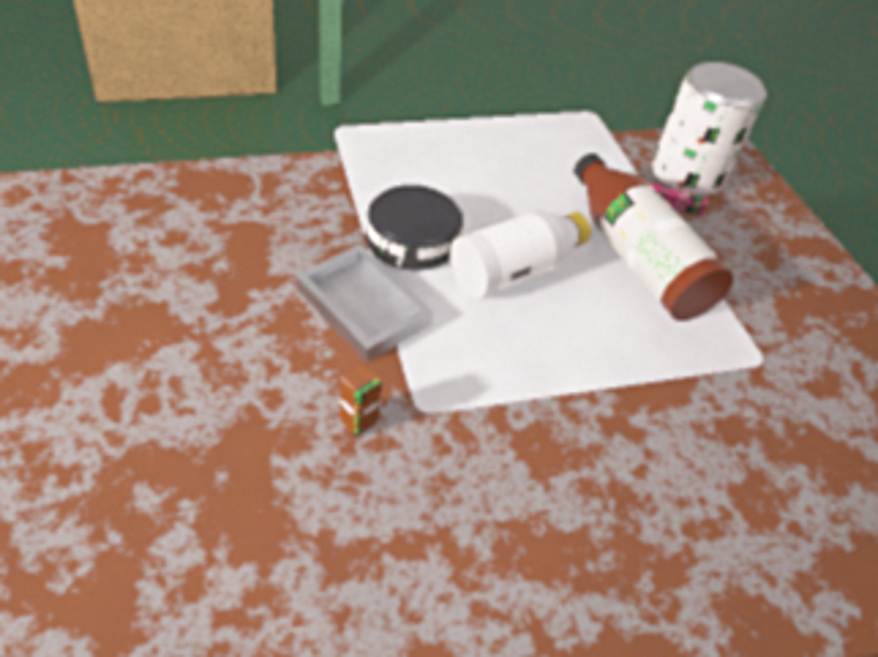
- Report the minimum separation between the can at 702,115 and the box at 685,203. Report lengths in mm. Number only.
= 17
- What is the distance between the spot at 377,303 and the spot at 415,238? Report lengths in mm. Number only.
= 66
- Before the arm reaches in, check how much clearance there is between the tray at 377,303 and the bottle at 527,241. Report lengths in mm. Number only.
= 47
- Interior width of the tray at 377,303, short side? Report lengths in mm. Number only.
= 53
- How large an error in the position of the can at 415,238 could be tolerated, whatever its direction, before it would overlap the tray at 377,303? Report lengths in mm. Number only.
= 10
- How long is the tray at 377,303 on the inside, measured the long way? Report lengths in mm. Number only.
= 83
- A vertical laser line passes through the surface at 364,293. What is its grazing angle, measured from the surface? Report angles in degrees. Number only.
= 90
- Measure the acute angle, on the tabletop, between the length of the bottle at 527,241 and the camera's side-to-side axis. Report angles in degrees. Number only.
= 32
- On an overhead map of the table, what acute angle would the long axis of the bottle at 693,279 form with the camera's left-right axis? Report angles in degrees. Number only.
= 66
